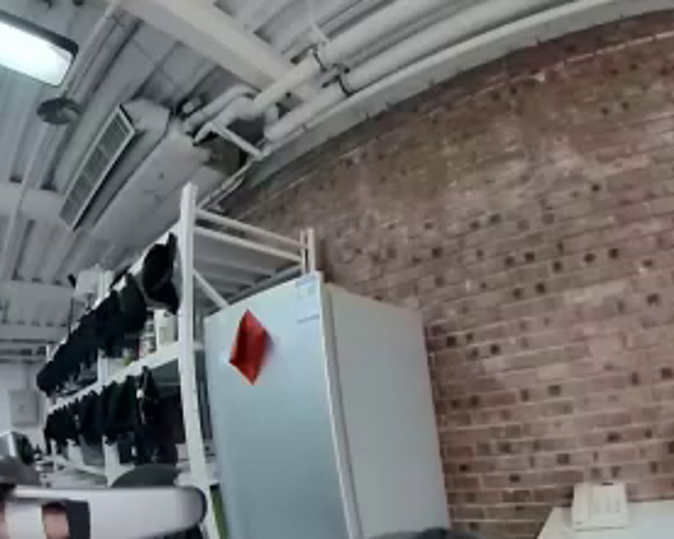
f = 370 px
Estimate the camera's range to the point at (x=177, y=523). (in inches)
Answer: 7
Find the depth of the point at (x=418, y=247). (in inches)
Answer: 58
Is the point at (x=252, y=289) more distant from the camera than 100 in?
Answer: No
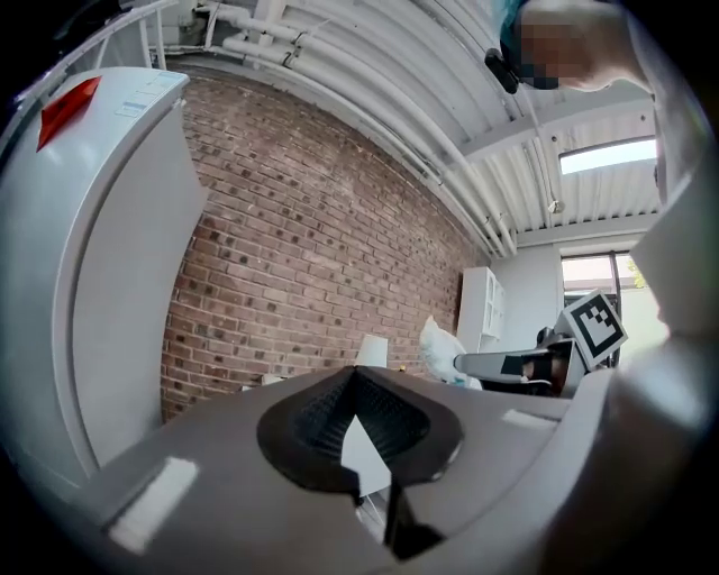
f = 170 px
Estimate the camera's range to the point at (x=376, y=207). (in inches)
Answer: 44
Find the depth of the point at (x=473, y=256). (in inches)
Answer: 86
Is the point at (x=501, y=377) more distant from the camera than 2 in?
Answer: Yes
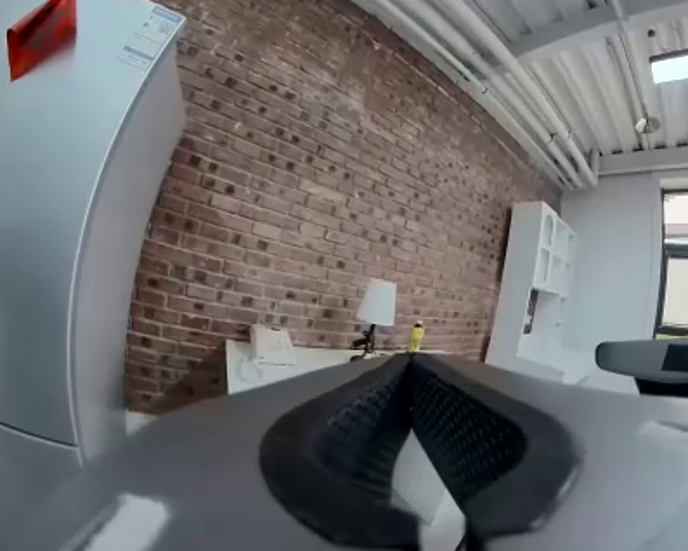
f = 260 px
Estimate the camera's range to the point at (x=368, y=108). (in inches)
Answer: 47
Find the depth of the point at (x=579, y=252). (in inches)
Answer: 91
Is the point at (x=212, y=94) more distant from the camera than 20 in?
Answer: Yes
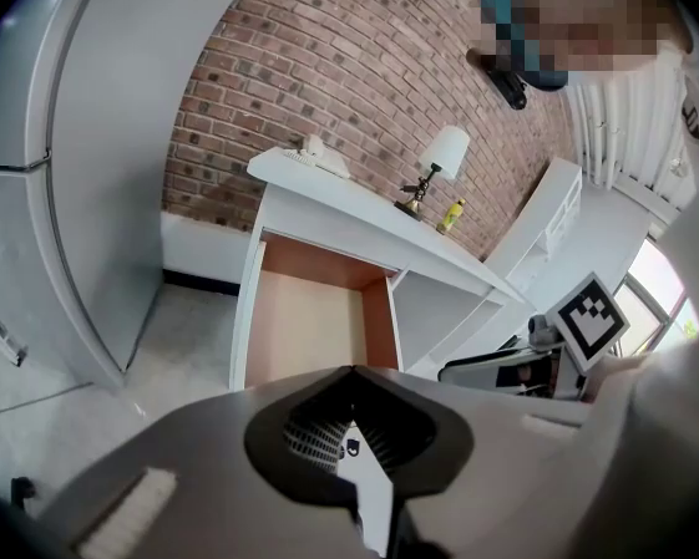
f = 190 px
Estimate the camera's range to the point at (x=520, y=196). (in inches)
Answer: 48
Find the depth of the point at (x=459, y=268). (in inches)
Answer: 19
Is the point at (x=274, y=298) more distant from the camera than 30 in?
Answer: No
